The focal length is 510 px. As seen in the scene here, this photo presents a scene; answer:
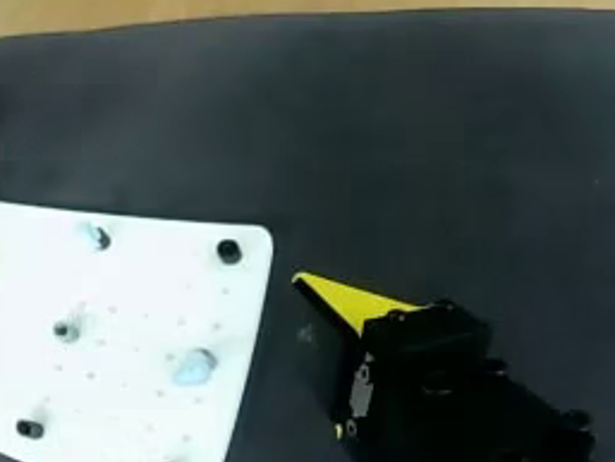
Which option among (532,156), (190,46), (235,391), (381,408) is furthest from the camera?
(190,46)

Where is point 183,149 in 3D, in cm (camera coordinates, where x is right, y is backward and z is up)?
(-8.2, -32.3, 5.3)

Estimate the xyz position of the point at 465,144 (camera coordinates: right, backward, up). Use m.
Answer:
(0.101, -0.305, 0.047)

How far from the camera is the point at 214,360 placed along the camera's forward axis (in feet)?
0.84

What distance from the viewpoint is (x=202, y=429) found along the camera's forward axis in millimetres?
240

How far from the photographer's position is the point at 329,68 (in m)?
0.34

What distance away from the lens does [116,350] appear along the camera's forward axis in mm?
259

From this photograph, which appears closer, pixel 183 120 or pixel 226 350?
pixel 226 350

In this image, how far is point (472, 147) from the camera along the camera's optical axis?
30.3cm

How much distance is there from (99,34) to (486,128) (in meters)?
0.33

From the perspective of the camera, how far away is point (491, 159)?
0.979 ft

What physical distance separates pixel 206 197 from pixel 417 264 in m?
0.13

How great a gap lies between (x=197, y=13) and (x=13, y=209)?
137.7 cm

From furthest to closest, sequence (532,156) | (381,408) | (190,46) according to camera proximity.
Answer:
(190,46) > (532,156) > (381,408)

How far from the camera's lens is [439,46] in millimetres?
342

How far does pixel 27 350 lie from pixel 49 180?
12.7 centimetres

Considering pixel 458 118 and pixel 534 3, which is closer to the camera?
pixel 458 118

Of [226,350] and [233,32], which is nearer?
[226,350]

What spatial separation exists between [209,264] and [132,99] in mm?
152

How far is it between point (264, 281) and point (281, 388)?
0.06 meters

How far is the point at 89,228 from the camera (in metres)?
0.29

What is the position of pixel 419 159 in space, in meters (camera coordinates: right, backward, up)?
(0.069, -0.303, 0.039)

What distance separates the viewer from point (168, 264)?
0.28 m
